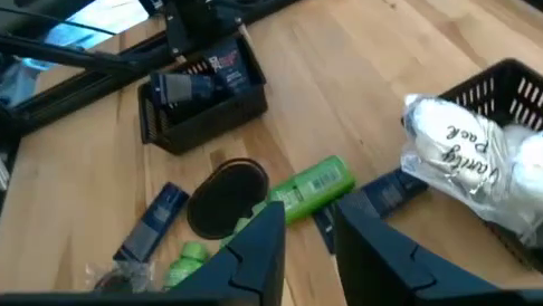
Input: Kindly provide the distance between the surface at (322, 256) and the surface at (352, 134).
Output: About 5.2 inches apart.
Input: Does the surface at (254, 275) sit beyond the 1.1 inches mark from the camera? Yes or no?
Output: yes
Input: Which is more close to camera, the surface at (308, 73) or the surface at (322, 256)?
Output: The closer one is the surface at (322, 256).
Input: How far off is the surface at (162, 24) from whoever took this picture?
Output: 25.7 inches.
